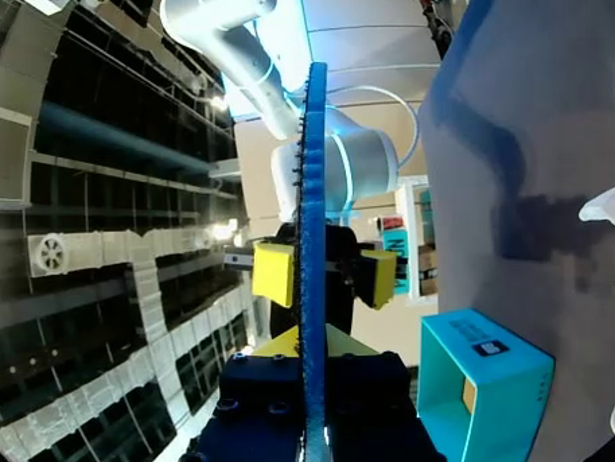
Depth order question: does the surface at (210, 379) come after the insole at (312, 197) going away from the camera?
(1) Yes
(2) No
1
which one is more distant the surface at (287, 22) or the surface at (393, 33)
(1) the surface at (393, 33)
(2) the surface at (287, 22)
1
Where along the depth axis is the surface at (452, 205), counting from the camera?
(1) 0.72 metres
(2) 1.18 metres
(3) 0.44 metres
1
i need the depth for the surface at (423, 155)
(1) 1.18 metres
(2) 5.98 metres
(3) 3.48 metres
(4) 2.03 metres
4
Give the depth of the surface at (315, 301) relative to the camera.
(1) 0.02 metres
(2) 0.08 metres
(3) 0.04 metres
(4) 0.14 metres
2
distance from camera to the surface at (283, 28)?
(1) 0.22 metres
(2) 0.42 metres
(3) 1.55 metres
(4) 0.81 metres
3
